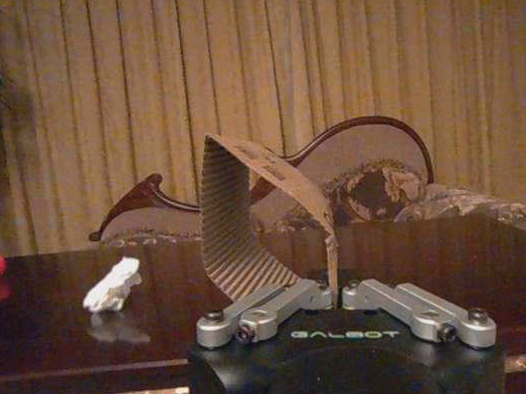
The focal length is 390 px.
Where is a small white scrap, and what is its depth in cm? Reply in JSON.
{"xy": [113, 283], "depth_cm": 44.2}
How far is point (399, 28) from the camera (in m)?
2.425
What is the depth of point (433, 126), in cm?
248.4
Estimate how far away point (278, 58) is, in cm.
239.9
